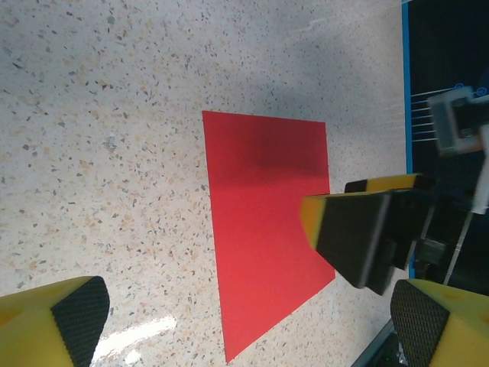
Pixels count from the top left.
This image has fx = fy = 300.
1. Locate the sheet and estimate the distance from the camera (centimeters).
(x=260, y=222), 26.7 cm
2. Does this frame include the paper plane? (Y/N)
N
